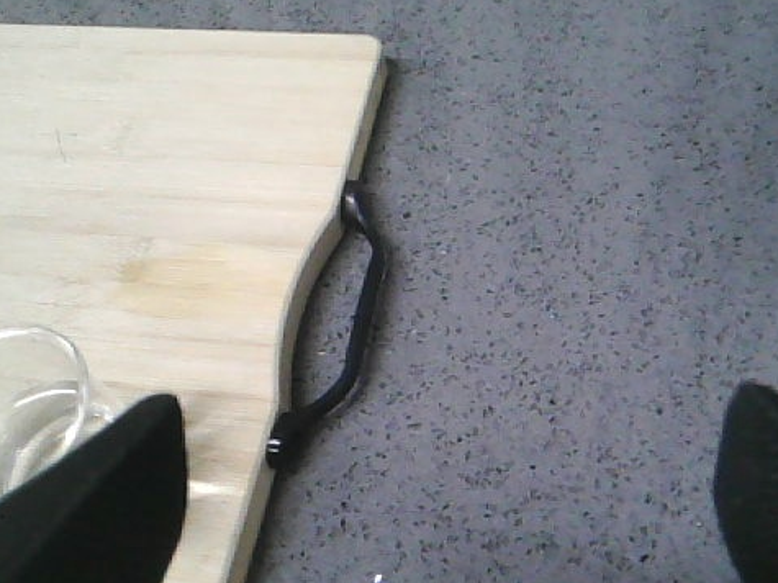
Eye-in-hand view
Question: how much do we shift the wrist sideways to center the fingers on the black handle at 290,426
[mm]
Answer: Maybe 54 mm to the left.

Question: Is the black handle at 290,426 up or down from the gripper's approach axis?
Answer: Go down.

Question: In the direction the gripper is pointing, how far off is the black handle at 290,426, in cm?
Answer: 12.1 cm ahead.

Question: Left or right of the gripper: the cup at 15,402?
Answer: That's left.

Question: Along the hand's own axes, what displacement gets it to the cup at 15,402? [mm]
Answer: It's 147 mm to the left, 77 mm down and 134 mm forward.

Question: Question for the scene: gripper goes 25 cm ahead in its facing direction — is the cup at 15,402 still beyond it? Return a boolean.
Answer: false

